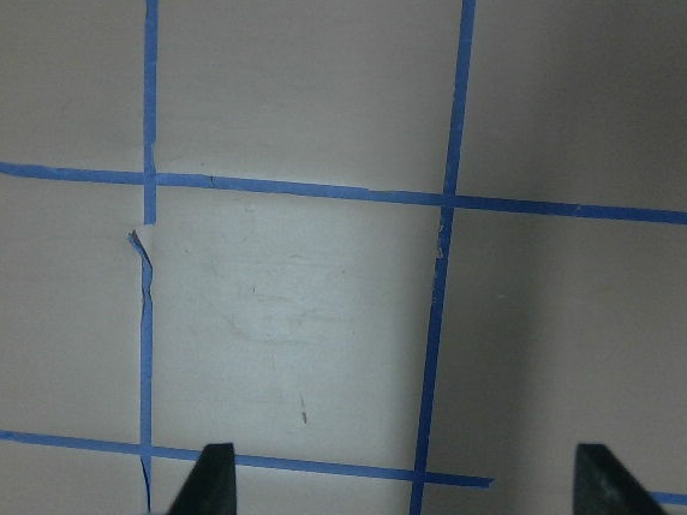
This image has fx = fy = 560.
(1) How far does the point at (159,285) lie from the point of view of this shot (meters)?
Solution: Close to 0.470 m.
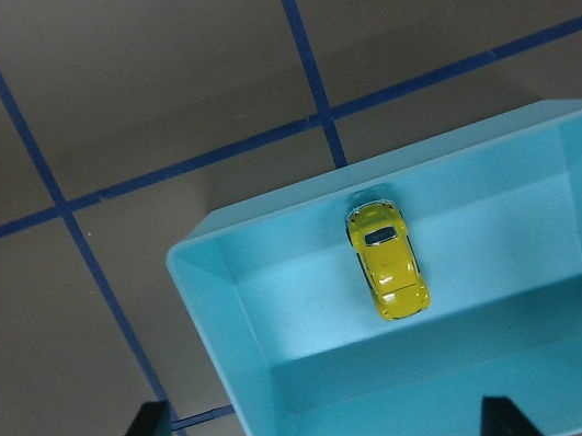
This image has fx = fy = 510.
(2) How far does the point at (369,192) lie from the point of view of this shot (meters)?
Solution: Close to 0.429 m.
